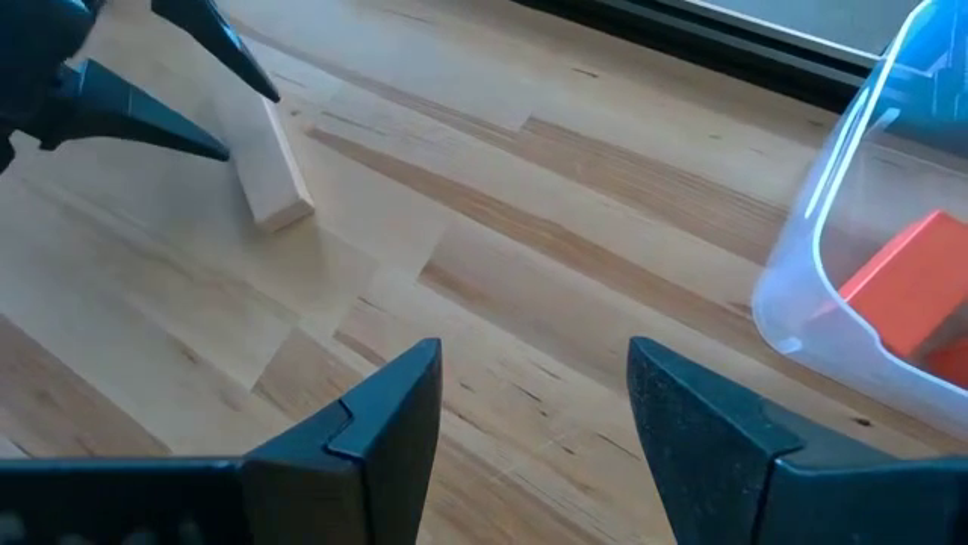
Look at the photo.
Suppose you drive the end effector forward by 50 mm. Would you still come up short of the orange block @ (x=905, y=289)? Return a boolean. True
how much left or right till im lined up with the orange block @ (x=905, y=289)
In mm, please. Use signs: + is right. +154
